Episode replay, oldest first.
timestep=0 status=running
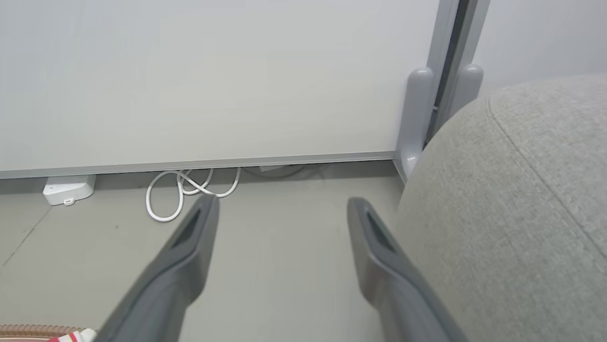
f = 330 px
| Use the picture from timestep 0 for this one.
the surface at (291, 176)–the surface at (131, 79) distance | 36 cm |
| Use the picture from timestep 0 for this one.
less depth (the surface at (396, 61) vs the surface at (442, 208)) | The surface at (442, 208) |
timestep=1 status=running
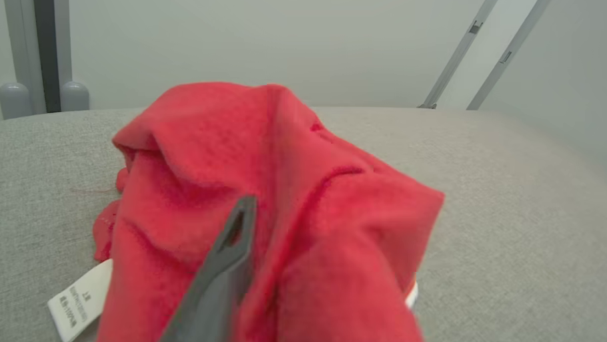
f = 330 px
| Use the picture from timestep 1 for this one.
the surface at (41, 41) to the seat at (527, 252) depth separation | 18 cm |
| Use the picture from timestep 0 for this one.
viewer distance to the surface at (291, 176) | 72 cm |
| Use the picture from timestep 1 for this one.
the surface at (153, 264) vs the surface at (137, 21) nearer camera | The surface at (153, 264) |
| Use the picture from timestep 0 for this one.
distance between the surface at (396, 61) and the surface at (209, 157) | 38 cm |
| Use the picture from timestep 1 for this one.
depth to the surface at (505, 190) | 35 cm |
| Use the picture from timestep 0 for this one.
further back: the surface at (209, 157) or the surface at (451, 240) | The surface at (209, 157) |
